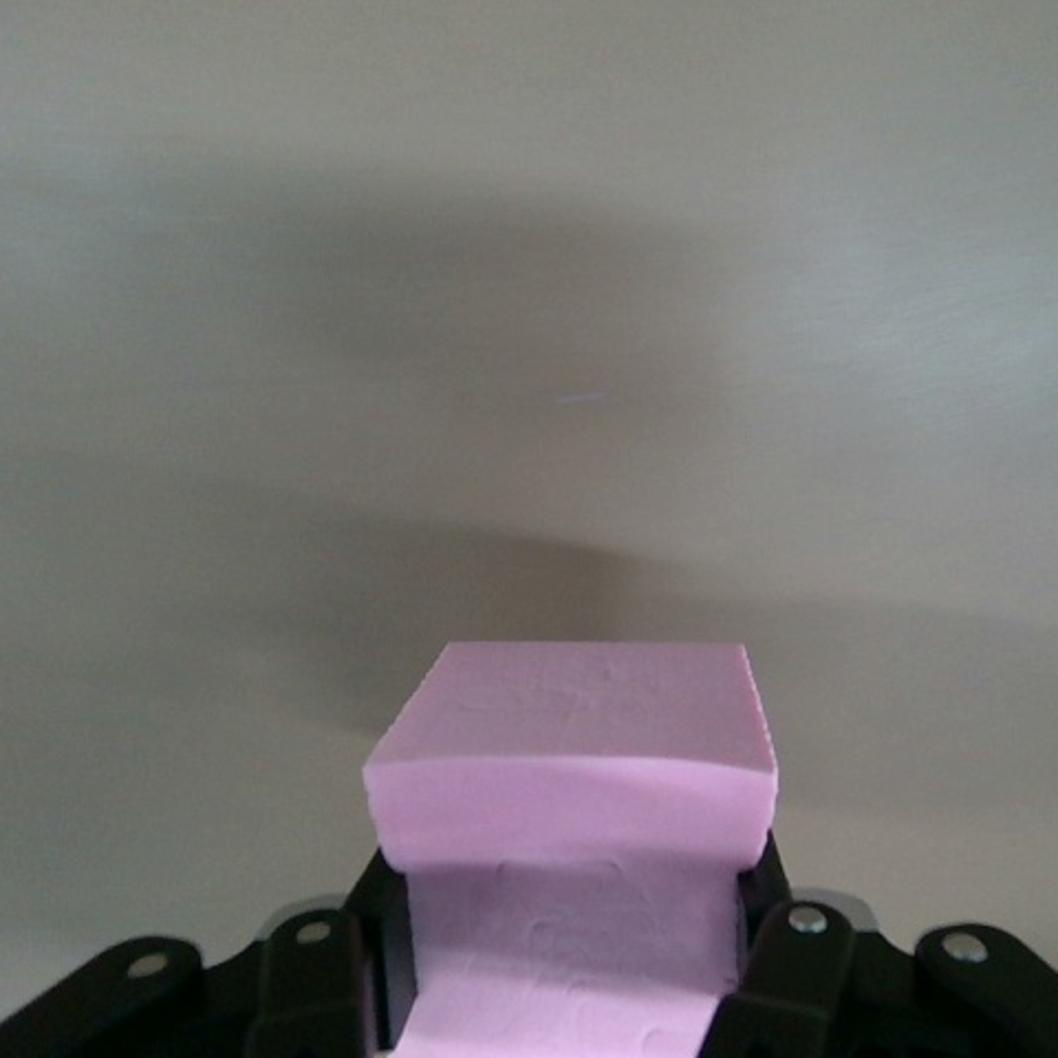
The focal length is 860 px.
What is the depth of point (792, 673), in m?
0.245
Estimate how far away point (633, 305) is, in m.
0.219
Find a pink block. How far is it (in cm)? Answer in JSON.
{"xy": [571, 794], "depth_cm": 12.2}
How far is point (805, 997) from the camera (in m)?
0.093
